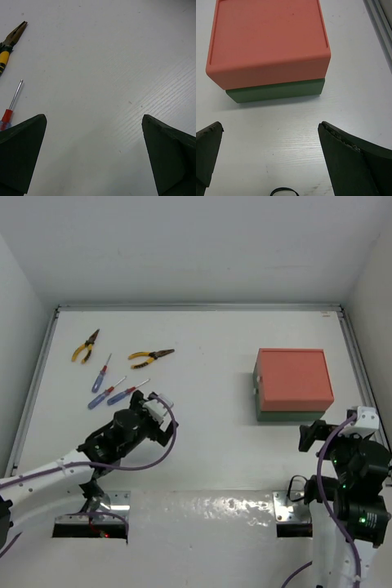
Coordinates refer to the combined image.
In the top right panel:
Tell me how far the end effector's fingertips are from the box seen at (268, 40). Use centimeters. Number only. 16.4
